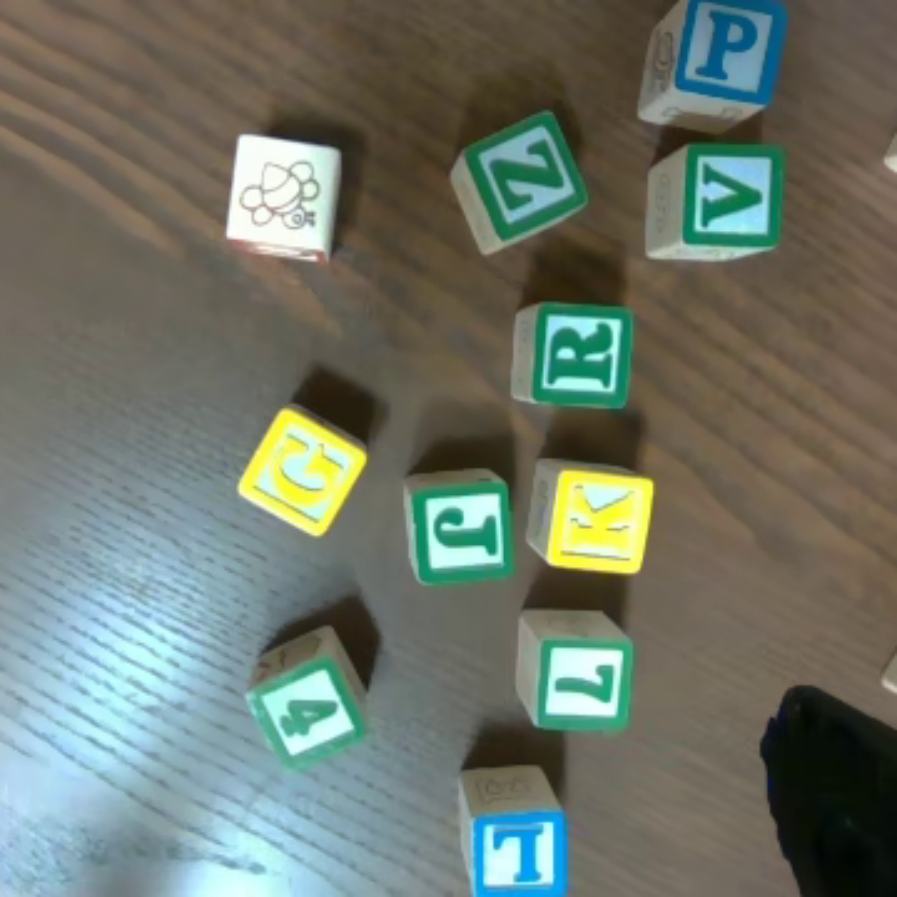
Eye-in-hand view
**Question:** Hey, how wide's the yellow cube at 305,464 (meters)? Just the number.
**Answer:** 0.030

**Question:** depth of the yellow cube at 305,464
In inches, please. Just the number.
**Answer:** 9.7

